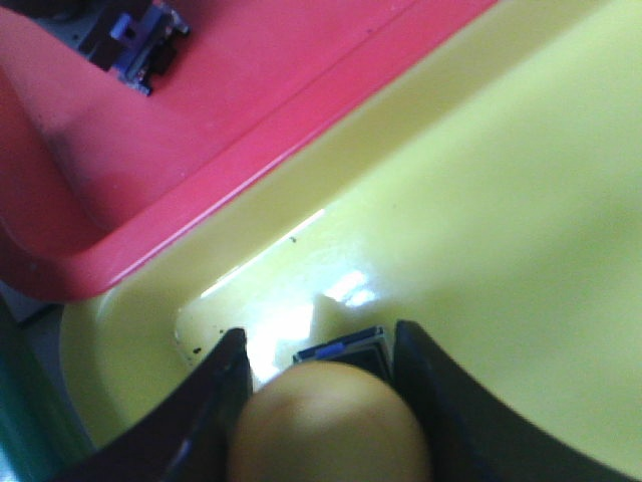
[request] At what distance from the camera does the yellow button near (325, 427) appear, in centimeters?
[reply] 8 centimeters.
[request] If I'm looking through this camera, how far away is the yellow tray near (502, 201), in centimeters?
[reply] 16 centimeters.
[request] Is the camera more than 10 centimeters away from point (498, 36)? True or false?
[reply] True.
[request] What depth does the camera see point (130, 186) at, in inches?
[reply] 7 inches.
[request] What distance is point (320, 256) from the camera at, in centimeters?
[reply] 17 centimeters.
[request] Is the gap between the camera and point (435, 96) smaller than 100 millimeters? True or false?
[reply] False.
